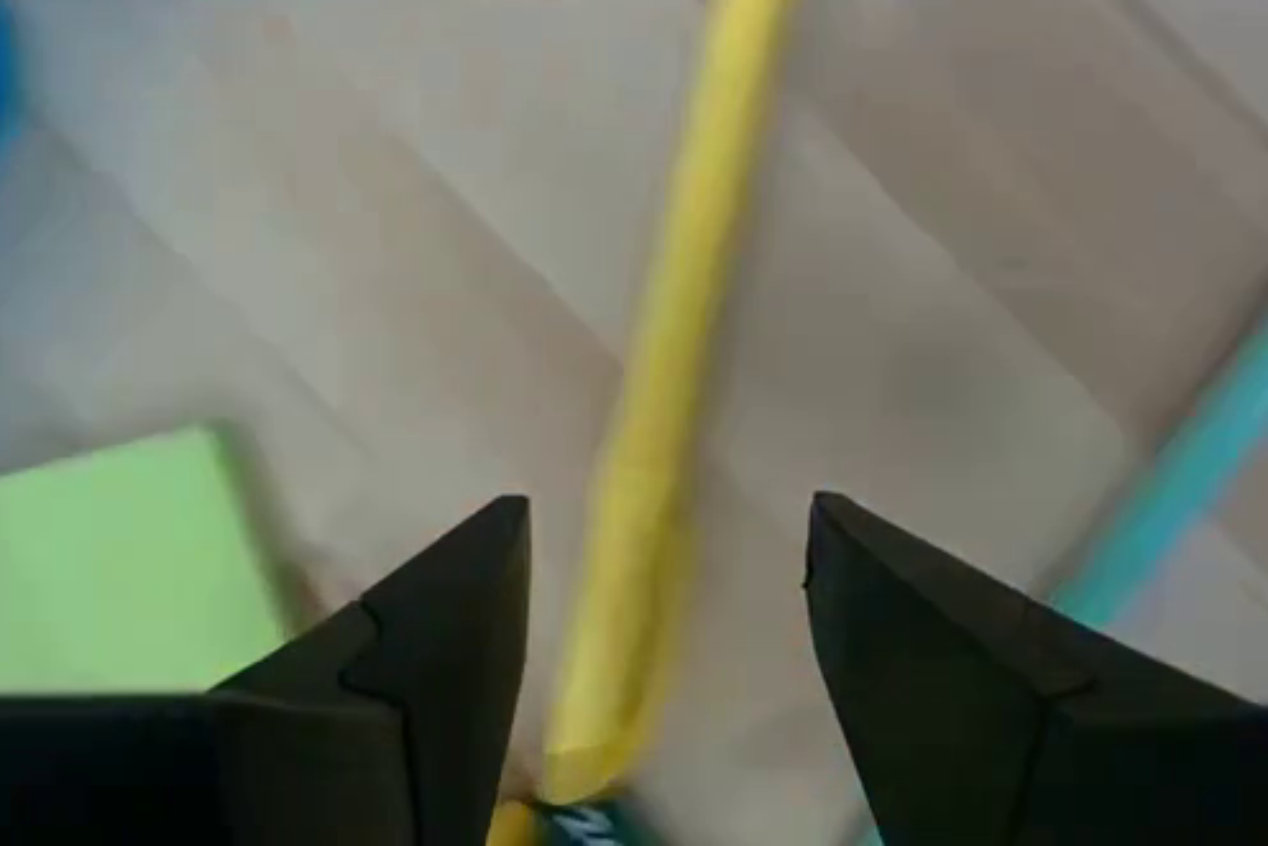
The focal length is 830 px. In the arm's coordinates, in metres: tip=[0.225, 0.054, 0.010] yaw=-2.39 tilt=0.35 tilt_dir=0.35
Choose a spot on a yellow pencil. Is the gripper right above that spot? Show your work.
Yellow pencil: pixel (658, 412)
Where the gripper would land: (693, 492)
Offset right in the image: about -0.005 m
Offset up in the image: about 0.013 m
Image right, in the arm's axes = (cos(yaw), sin(yaw)) = (cos(-2.39), sin(-2.39)) = (-0.731, -0.683)
Image up, in the arm's axes = (-sin(yaw), cos(yaw)) = (0.683, -0.731)
Move = offset right * image right + offset up * image up = -0.005 * (-0.731, -0.683) + 0.013 * (0.683, -0.731) = (0.013, -0.006) m
New position = tip + move = (0.225, 0.054) + (0.013, -0.006) = (0.238, 0.048) m
Distance to move = sqrt(0.013^2 + (-0.006)^2) = 0.014 m
Lined up (within 0.02 m)? 0.014 < 0.02, so yes
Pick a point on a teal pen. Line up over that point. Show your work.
Teal pen: pixel (1246, 399)
Where the gripper would land: (693, 492)
Offset right in the image: about 0.069 m
Offset up in the image: about 0.019 m
Image right, in the arm's axes = (cos(yaw), sin(yaw)) = (cos(-2.39), sin(-2.39)) = (-0.731, -0.683)
Image up, in the arm's axes = (-sin(yaw), cos(yaw)) = (0.683, -0.731)
Move = offset right * image right + offset up * image up = 0.069 * (-0.731, -0.683) + 0.019 * (0.683, -0.731) = (-0.037, -0.061) m
New position = tip + move = (0.225, 0.054) + (-0.037, -0.061) = (0.188, -0.007) m
Distance to move = sqrt((-0.037)^2 + (-0.061)^2) = 0.071 m
Lined up before the move (within 0.02 m)? 0.071 >= 0.02, so no
